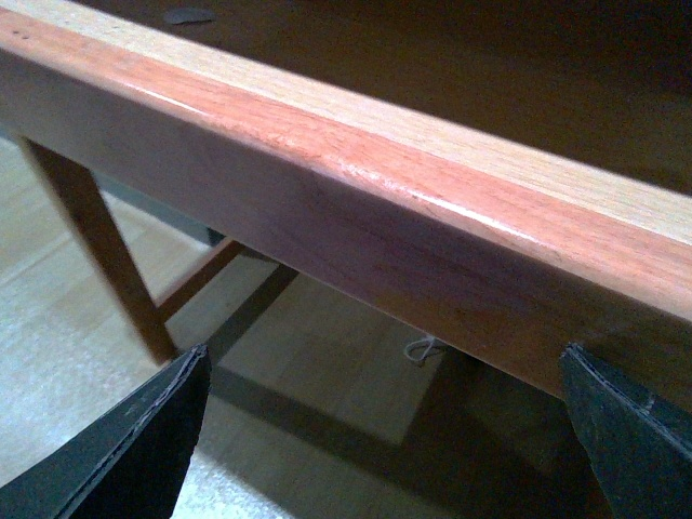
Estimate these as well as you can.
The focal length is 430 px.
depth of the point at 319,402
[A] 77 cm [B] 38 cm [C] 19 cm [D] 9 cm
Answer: A
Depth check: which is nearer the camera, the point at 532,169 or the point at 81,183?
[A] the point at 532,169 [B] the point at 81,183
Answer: A
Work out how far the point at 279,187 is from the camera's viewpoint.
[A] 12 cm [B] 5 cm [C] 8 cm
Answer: A
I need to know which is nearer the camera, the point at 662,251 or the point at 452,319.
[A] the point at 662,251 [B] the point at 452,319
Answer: A
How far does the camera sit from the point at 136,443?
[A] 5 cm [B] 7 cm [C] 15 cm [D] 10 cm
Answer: B
